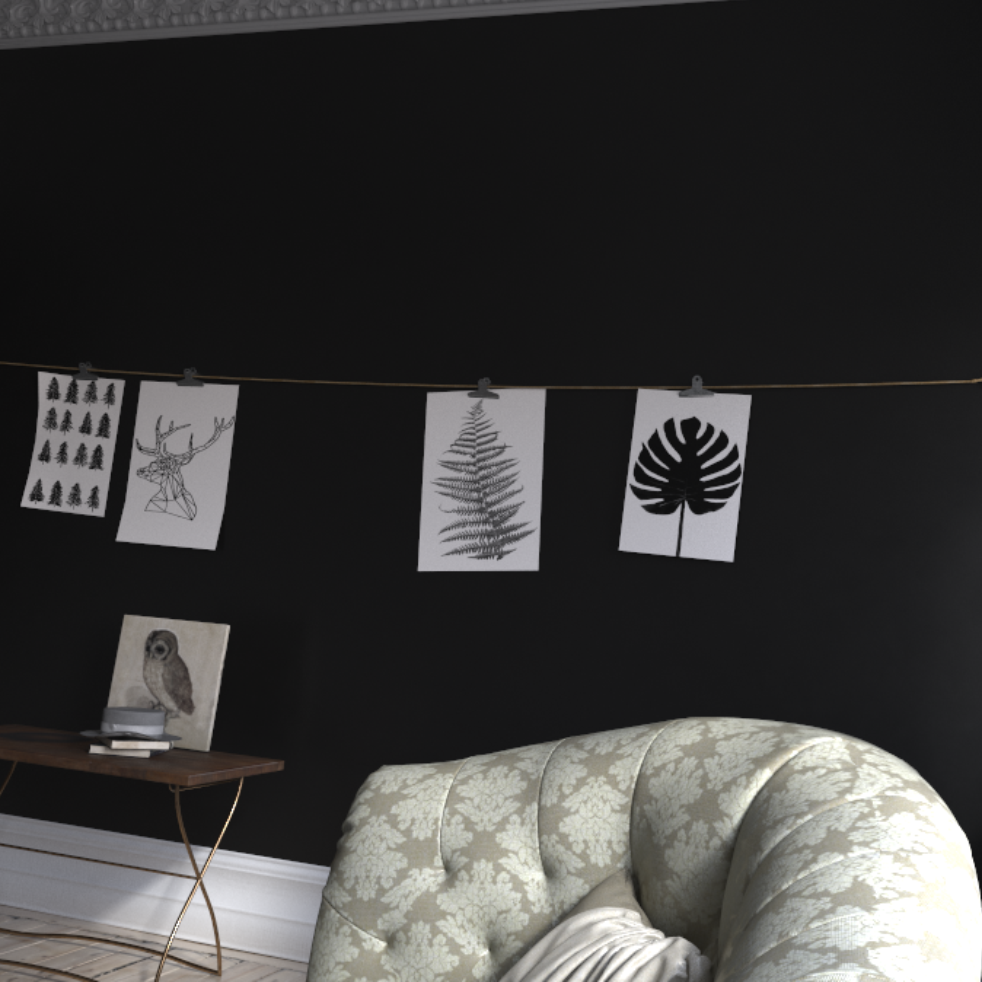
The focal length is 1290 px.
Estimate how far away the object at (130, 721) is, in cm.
430.1
